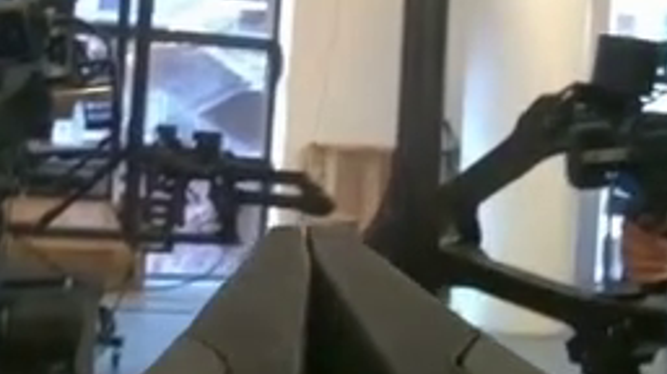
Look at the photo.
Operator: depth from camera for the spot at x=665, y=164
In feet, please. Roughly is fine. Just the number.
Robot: 3
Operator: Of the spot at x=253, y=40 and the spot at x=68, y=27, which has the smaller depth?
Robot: spot at x=68, y=27
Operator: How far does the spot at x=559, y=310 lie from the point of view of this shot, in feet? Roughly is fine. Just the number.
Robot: 3
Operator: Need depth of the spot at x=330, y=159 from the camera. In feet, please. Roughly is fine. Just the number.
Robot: 16
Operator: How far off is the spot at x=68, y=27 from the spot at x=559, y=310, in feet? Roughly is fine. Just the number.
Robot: 2
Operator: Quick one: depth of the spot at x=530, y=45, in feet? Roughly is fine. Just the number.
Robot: 15
